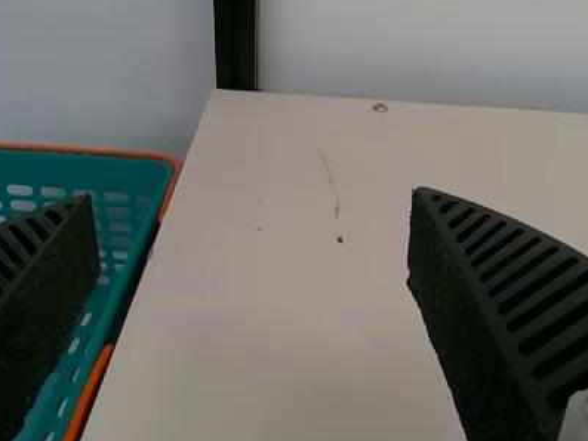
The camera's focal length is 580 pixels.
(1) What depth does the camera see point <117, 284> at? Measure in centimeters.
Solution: 40.1 centimetres.
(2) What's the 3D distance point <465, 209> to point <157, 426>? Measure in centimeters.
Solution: 23.6 centimetres.
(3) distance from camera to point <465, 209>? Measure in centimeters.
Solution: 11.8 centimetres.
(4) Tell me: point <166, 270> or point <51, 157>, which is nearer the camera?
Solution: Point <166, 270>.
